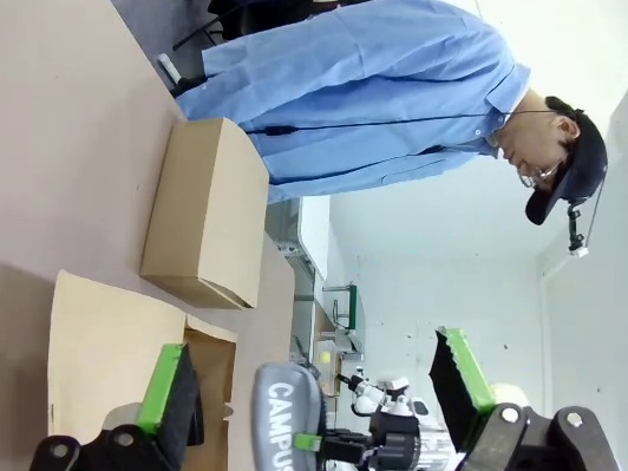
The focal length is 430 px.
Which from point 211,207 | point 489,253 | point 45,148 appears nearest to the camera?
point 45,148

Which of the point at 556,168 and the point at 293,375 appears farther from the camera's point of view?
the point at 556,168

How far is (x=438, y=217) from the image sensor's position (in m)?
3.41

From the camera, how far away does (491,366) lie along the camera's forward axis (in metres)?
3.23

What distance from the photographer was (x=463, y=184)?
3.10m

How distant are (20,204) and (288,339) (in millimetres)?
992

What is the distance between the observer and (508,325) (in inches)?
131.95

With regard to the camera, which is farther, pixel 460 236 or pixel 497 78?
pixel 460 236

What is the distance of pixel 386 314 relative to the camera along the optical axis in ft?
11.90

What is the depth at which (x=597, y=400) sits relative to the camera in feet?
7.36

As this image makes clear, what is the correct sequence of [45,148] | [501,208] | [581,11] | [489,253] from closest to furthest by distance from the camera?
[45,148] → [581,11] → [501,208] → [489,253]

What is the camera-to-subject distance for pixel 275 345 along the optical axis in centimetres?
112.0

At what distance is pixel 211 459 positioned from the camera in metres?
0.58

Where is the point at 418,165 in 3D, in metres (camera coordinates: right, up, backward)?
(0.223, 0.148, -0.887)

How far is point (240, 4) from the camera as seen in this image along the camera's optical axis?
7.349ft

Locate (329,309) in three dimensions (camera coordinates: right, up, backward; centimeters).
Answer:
(9.4, -42.8, -244.4)

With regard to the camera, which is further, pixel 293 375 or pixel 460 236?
pixel 460 236

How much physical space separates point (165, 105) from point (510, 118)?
0.67 metres

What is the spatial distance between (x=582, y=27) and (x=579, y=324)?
6.888 feet

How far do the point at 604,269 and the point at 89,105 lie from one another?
3.13 m

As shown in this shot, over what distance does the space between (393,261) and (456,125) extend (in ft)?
10.24

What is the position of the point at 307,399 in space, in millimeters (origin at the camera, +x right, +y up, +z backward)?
(-8, -243, -602)

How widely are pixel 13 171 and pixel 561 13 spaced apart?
303.1 cm
